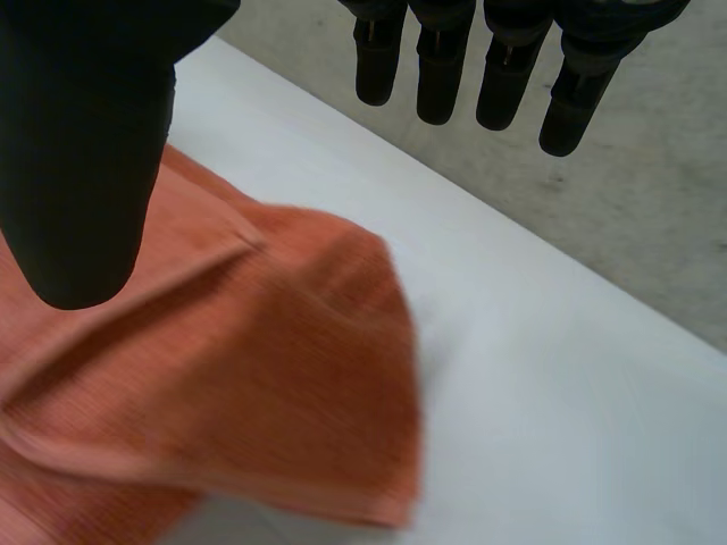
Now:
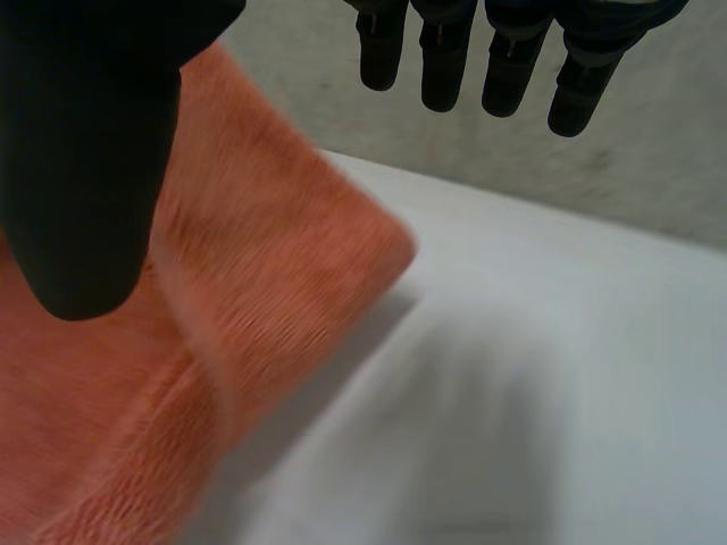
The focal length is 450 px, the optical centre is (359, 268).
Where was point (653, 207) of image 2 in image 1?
[588, 239]
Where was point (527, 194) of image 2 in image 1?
[485, 195]
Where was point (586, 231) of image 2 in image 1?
[526, 245]
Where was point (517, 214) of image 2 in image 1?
[471, 212]
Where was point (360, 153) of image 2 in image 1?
[338, 105]
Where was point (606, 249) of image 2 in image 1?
[538, 267]
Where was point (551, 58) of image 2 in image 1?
[545, 73]
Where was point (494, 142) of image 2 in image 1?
[470, 136]
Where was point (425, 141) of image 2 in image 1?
[405, 114]
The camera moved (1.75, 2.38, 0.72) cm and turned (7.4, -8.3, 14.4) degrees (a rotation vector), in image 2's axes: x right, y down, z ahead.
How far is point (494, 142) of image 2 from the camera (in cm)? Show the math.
Match in image 1: (470, 136)
Lens distortion: small
With the camera's turn undone = (470, 136) rotated by (-7.4, 8.3, -14.4) degrees = (506, 161)
Shift in y = 161 - 142 = 19 px
Pixels from centre = 161 - 268 = -107 px
Depth = (focal length · move down - pixels from centre · move ahead) / shift = (450 · 2.38 - (-107) · 0.72) / 19 = (1071 - (-77.04)) / 19 = 1148.04 / 19 = 60.4 cm
